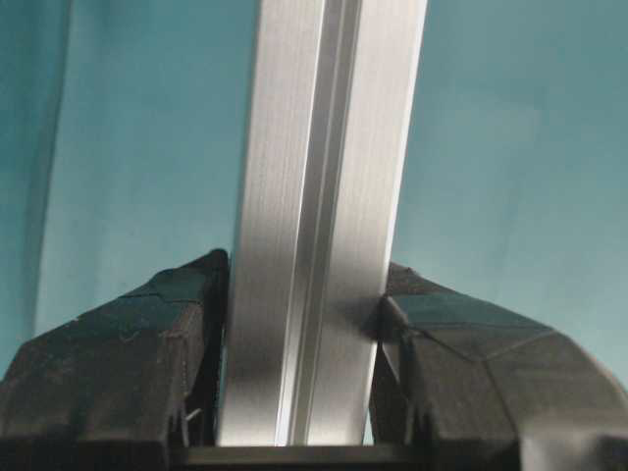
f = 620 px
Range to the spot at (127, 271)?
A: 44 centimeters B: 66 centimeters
A: 44 centimeters
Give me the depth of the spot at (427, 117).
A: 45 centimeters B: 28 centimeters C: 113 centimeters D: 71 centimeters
A: 45 centimeters
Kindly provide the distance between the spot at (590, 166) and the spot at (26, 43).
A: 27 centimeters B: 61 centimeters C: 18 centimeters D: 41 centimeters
D: 41 centimeters
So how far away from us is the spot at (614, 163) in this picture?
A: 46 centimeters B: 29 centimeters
A: 46 centimeters
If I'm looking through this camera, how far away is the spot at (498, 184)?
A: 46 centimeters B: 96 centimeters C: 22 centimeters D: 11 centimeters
A: 46 centimeters
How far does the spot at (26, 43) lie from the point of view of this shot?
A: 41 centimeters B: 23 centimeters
A: 41 centimeters
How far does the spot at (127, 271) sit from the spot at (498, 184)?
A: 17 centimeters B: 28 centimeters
B: 28 centimeters
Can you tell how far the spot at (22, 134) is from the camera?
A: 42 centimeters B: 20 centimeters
A: 42 centimeters
